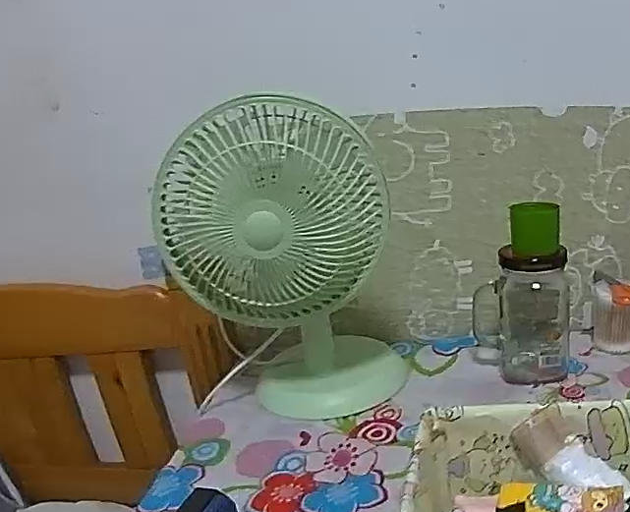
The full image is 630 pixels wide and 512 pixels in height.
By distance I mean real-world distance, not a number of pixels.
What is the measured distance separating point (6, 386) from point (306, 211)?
26.66 inches

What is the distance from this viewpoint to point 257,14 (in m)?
0.70

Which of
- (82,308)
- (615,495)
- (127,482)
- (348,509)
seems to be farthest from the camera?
(127,482)

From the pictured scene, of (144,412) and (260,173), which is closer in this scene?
(260,173)

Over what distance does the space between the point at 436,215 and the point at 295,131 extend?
0.28 meters

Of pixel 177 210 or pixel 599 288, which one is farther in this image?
pixel 599 288

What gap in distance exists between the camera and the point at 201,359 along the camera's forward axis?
2.574 feet

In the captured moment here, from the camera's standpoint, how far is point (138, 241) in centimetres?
80.6

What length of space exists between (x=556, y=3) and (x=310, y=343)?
0.48 metres

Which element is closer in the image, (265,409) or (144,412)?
(265,409)

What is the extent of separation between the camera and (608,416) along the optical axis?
0.36 m

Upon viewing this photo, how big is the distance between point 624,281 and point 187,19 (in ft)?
2.13

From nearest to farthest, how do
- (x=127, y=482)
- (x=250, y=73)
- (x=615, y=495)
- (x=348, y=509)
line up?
(x=615, y=495), (x=348, y=509), (x=250, y=73), (x=127, y=482)

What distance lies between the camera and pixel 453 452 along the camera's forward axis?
40.0 centimetres

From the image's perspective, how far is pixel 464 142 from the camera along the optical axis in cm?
69.1

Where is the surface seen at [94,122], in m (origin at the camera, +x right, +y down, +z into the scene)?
(-0.307, -0.182, 0.776)

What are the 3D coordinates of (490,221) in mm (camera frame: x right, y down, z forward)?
(210, -43, 708)

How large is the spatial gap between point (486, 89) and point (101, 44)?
504 mm

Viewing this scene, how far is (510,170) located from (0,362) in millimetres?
814

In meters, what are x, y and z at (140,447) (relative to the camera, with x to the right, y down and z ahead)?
(-0.279, 0.277, 0.868)

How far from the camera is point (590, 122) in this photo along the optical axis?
25.61 inches

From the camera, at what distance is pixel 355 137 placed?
1.670 ft

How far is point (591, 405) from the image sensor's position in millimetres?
367
